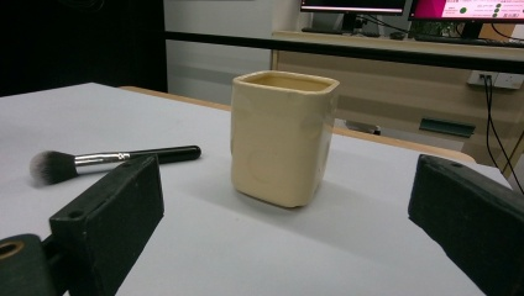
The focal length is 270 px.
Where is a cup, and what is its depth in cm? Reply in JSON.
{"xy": [282, 137], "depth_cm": 21.2}
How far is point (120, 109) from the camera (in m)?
0.484
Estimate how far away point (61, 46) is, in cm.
112.3
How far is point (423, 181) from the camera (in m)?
0.087
